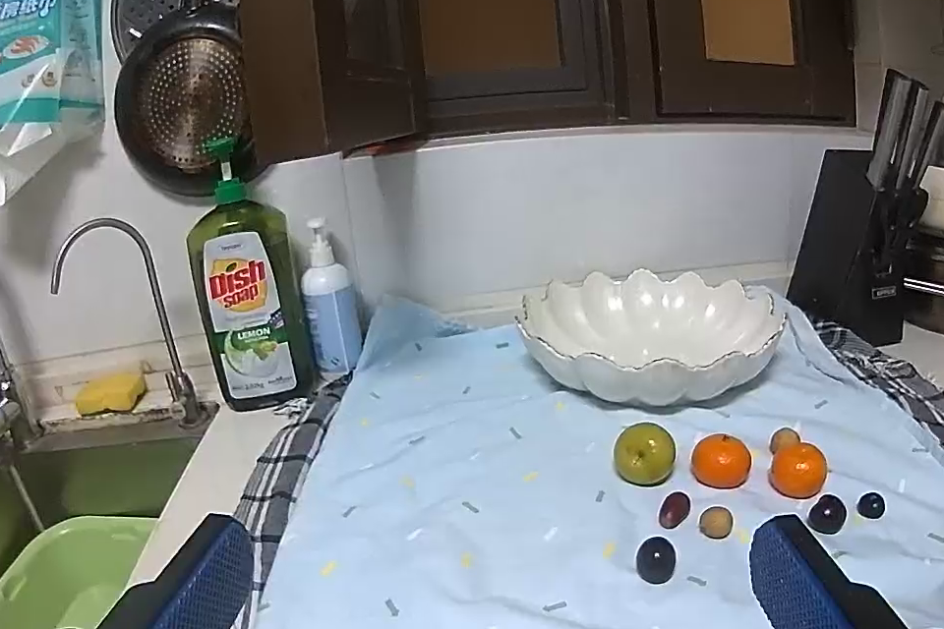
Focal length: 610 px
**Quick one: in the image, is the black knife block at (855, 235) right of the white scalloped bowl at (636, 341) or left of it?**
Right.

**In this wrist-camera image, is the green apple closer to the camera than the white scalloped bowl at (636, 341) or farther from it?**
Closer.

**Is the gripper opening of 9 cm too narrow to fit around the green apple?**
No.

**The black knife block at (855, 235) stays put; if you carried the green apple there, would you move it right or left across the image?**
Right.

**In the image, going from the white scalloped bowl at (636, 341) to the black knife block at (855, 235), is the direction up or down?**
Up.

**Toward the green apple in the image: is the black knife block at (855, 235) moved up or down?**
Down.

